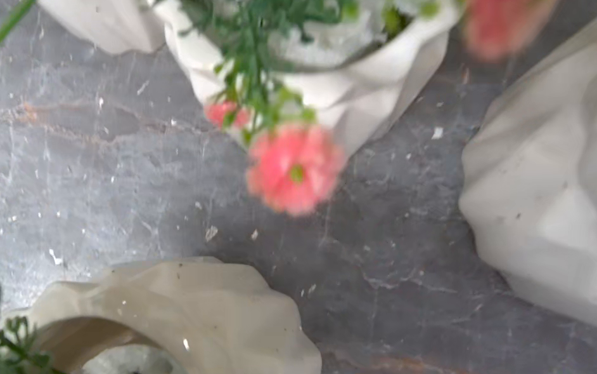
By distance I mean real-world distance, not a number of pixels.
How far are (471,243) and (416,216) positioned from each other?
2.3cm

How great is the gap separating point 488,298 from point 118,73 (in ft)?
0.60

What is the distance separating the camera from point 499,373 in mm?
177

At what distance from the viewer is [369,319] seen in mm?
179

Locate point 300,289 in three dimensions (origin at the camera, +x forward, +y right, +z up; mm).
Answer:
(181, -1, -40)

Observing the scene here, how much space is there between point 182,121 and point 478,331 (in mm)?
147

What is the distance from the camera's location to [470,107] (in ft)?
0.61

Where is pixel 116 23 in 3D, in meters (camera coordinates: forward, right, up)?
(0.164, -0.074, 0.061)

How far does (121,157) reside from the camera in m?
0.19

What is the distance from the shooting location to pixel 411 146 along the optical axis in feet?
0.61

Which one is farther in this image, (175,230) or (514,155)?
(175,230)

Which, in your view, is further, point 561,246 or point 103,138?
point 103,138

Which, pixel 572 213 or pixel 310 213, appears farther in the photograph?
pixel 310 213

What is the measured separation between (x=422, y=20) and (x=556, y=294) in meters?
0.10

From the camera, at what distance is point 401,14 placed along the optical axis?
11.3 cm

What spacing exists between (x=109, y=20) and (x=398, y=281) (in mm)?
151

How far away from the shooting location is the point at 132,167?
7.35 inches

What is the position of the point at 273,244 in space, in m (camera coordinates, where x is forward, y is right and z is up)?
(0.182, -0.012, -0.023)

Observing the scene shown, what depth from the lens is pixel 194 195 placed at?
0.607ft

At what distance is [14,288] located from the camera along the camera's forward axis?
7.13 inches

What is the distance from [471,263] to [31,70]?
214 millimetres
